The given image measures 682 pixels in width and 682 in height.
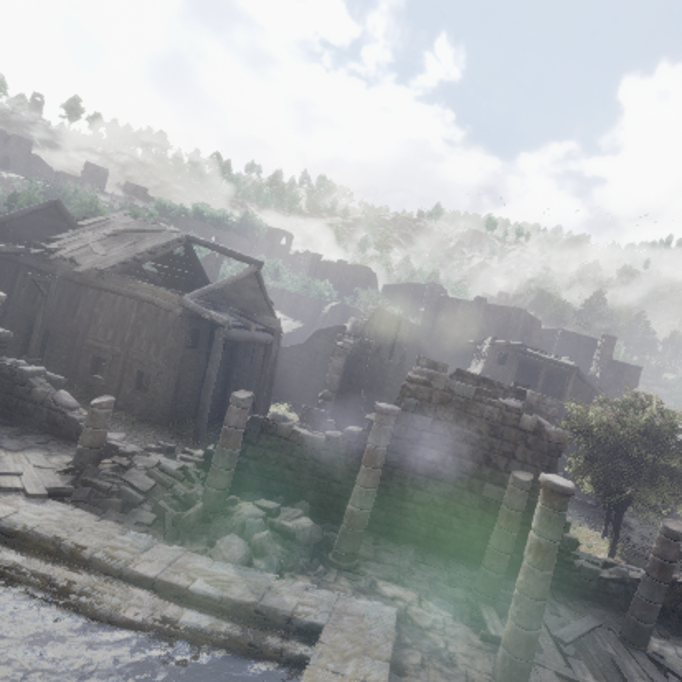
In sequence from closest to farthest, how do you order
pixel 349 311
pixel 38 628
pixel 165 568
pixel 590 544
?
1. pixel 38 628
2. pixel 165 568
3. pixel 590 544
4. pixel 349 311

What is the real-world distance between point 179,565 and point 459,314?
1928 inches

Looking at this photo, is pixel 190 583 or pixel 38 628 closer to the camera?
pixel 38 628

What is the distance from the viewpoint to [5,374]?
56.7ft

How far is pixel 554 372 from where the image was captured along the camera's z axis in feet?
135

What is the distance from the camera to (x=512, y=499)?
1157 centimetres

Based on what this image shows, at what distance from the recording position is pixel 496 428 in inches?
562

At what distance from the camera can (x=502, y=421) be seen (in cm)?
1424

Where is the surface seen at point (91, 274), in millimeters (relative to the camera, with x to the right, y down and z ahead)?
(-11325, -2914, 26490)

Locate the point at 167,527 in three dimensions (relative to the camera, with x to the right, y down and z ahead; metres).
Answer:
(-3.81, 4.25, 12.25)

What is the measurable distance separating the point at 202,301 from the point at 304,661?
62.7 ft

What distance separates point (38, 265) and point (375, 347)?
24.0 meters

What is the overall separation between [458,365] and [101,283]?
37.9m

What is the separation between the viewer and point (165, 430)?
23.6m

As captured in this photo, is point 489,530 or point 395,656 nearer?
point 395,656

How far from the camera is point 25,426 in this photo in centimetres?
1704

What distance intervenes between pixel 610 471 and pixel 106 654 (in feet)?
74.1

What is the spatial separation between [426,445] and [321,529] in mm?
3840

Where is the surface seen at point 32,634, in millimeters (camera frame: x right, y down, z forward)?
(-4655, 4542, 8508)

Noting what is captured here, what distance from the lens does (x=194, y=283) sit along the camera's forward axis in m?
33.5

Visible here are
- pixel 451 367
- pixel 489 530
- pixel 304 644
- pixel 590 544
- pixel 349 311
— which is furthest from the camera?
pixel 349 311

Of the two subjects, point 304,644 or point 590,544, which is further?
point 590,544

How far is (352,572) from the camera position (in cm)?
1219
